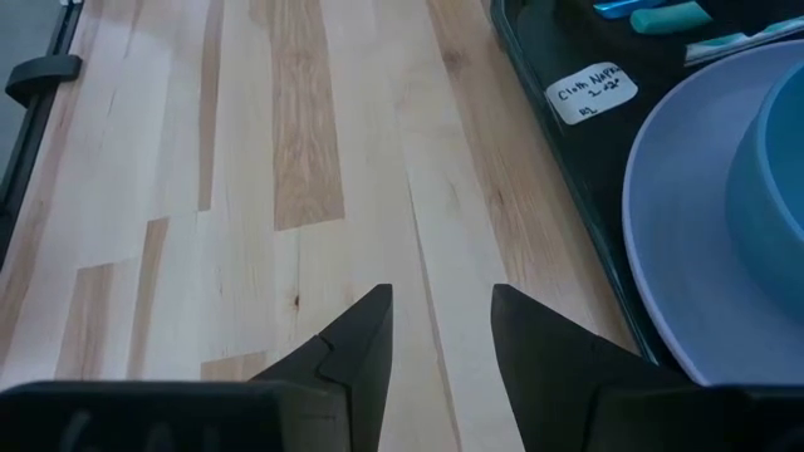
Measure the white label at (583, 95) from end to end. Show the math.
Actual size ≈ 5.6 cm
Endpoints: (552, 110), (626, 75)
Size in pixels = √((626 - 552)² + (110 - 75)²) = 82 px
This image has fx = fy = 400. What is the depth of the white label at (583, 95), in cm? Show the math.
Depth = focal length · actual size / size in pixels = 400 · 5.6 / 82 = 27.3 cm
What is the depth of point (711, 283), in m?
0.199
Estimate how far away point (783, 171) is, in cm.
21.1
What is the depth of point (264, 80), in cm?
32.7
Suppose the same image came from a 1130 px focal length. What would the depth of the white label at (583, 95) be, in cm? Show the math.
Depth = focal length · actual size / size in pixels = 1130 · 5.6 / 82 = 77.2 cm
